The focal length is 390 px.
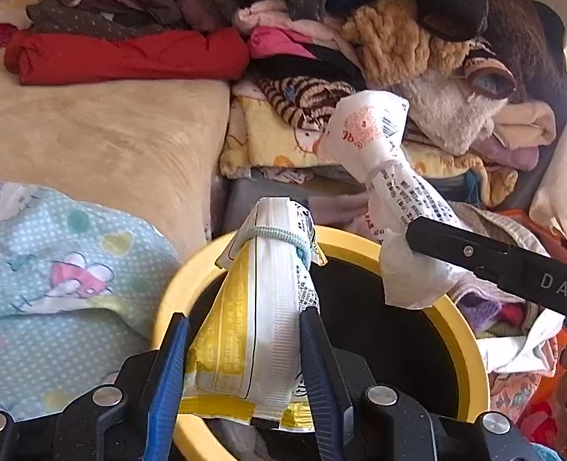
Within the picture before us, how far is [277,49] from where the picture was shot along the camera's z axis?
0.799m

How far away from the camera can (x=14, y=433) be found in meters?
0.057

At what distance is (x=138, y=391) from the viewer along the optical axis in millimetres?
79

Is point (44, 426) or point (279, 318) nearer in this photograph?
point (44, 426)

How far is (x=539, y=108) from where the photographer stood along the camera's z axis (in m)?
0.781

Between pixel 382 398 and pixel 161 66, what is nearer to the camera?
pixel 382 398

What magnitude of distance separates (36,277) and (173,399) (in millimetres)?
227

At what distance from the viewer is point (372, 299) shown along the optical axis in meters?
0.378

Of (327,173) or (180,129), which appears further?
(327,173)

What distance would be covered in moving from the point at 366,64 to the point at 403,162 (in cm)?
61.1

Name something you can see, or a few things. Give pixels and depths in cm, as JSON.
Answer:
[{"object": "white printed bag", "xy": [372, 129], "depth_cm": 24.3}, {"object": "yellow-rimmed bin", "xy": [466, 339], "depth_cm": 31.1}]

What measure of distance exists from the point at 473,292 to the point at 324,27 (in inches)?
24.01

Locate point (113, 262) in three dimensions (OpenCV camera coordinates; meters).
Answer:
(-0.141, 0.027, 0.300)

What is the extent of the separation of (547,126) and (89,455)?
3.531 feet

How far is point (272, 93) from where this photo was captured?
825 millimetres

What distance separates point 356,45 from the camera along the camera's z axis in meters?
0.792

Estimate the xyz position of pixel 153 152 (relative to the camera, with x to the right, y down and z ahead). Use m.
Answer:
(-0.170, -0.104, 0.483)

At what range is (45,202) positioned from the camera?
294 millimetres
